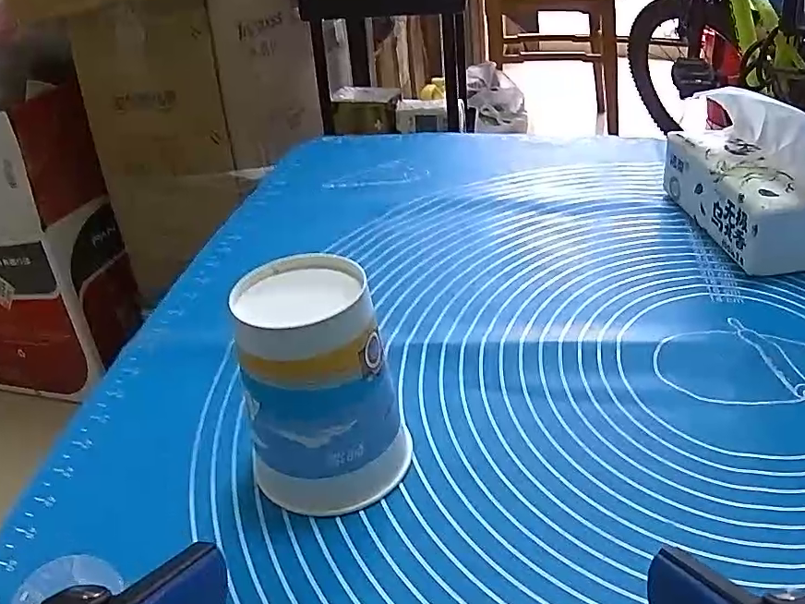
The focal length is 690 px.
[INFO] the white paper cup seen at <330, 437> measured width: 5.4 cm
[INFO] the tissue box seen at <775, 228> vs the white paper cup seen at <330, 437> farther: The tissue box
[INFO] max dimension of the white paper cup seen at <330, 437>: 10.0 cm
